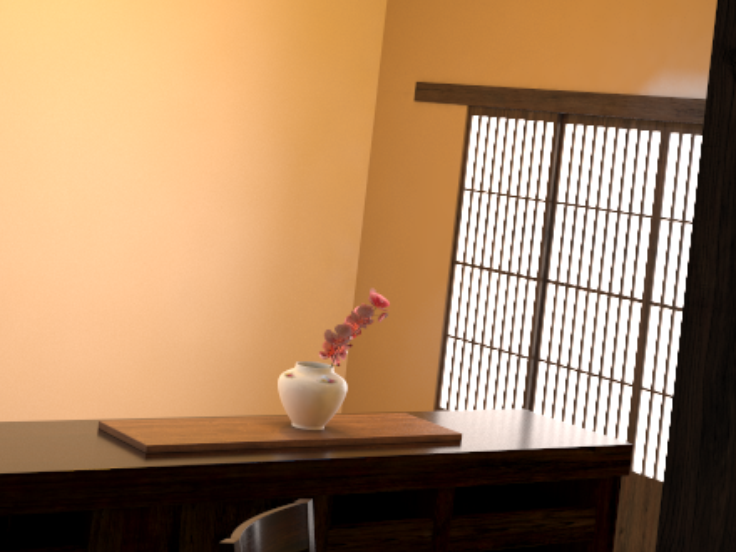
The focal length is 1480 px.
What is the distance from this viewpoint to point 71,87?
7.15 m

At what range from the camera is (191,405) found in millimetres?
7823

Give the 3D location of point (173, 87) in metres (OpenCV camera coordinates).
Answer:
(-0.99, -0.96, 7.48)

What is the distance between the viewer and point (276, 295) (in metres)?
8.04

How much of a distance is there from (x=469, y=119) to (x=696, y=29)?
1550mm

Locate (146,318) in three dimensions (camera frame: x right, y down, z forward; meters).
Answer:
(-1.13, 0.21, 7.59)

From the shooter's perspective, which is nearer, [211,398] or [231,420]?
[231,420]

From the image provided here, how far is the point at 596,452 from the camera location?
4382mm

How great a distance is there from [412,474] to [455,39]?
4114 mm

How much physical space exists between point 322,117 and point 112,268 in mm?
1450

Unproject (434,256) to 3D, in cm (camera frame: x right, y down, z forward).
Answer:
(35, -10, 778)

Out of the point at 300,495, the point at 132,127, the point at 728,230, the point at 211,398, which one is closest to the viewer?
the point at 728,230

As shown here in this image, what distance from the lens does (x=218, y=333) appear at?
309 inches

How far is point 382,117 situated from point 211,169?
3.53 ft

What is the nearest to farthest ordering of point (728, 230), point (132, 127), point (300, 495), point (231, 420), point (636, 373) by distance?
point (728, 230) < point (300, 495) < point (231, 420) < point (636, 373) < point (132, 127)

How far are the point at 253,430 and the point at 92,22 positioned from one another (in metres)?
3.77

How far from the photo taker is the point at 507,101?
7338 millimetres

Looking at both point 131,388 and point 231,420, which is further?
point 131,388

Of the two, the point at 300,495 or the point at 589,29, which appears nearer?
the point at 300,495

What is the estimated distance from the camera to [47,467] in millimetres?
3391

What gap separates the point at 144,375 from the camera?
7633mm

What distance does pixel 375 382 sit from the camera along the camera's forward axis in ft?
26.8

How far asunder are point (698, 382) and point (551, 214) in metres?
5.88
